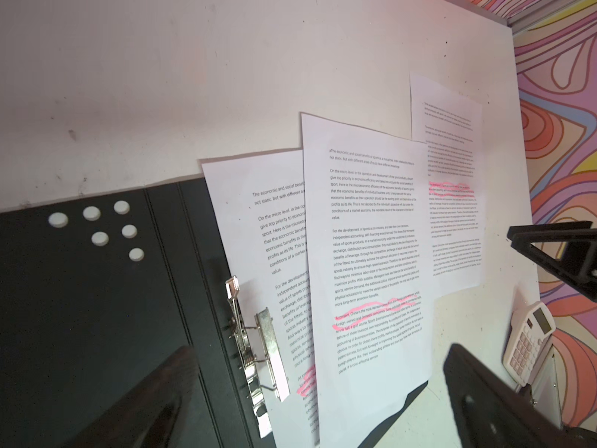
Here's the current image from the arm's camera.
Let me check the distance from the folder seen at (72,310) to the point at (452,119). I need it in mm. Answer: 484
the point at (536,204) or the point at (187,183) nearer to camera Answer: point at (187,183)
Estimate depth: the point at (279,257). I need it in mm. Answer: 224
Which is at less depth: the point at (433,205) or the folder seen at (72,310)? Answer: folder seen at (72,310)
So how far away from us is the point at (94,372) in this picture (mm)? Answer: 162
